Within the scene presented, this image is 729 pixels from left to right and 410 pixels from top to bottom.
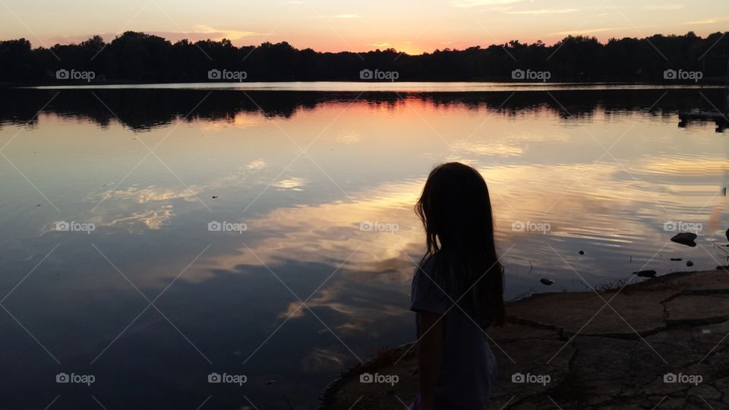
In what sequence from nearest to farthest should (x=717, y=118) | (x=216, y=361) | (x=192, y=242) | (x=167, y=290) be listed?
(x=216, y=361) → (x=167, y=290) → (x=192, y=242) → (x=717, y=118)

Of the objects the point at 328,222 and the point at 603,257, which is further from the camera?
the point at 328,222

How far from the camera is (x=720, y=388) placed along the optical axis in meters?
4.88

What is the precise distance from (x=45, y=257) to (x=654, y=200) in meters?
12.8

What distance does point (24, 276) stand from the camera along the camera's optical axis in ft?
29.7

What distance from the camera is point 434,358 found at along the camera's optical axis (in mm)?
2424

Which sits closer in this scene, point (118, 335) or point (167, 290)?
point (118, 335)

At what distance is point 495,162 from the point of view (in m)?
19.4

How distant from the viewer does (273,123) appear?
112 feet

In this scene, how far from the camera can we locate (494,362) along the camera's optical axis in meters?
2.74

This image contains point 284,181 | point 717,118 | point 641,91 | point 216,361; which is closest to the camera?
point 216,361

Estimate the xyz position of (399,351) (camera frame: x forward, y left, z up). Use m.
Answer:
(6.59, -0.38, -1.62)

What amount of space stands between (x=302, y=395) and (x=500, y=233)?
6195 mm

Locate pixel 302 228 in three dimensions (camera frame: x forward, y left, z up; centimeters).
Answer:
(1150, 120, -46)

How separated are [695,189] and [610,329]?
10883mm

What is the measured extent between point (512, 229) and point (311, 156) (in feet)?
38.0

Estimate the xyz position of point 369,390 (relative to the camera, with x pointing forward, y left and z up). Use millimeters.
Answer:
(5703, -47, -1786)

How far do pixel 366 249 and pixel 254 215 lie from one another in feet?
11.4

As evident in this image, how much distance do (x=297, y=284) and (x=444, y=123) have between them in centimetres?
2628

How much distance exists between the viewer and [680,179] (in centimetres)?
1689

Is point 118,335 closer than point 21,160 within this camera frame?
Yes

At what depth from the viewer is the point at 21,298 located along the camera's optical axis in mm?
8234

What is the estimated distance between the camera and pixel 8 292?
8.42 m
